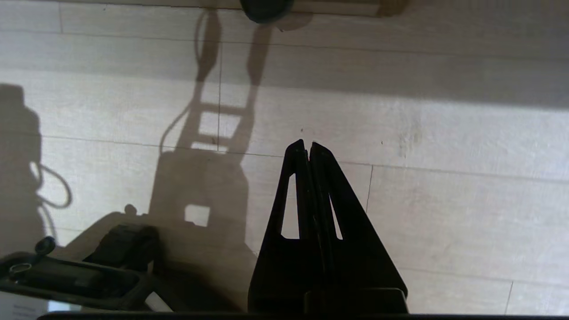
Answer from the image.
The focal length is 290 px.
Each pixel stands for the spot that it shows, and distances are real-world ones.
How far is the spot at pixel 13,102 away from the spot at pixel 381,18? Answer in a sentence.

It comes to 28.1 inches.

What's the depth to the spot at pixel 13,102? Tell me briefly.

Roughly 22.2 inches from the viewpoint.

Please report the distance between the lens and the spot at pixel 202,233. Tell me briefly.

22.5 inches, roughly.

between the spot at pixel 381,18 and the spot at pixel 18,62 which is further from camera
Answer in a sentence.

That's the spot at pixel 18,62.

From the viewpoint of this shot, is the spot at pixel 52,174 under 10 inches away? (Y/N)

N

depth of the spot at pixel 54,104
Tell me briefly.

Roughly 21.9 inches from the viewpoint.

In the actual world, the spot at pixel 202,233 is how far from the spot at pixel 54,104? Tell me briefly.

Approximately 15.1 inches.

